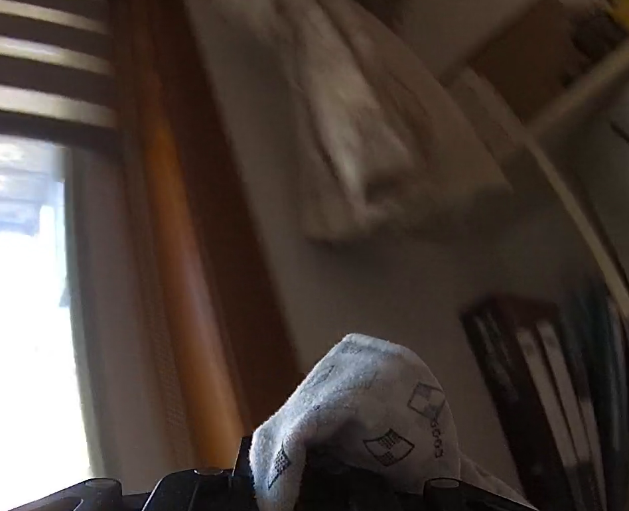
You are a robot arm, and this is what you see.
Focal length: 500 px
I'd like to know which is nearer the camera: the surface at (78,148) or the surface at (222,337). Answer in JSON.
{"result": "surface at (222,337)"}
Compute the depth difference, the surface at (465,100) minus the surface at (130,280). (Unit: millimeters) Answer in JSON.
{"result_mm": 409}
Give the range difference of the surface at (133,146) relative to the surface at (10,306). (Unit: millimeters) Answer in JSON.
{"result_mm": 96}
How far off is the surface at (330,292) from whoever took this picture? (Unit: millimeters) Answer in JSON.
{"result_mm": 490}
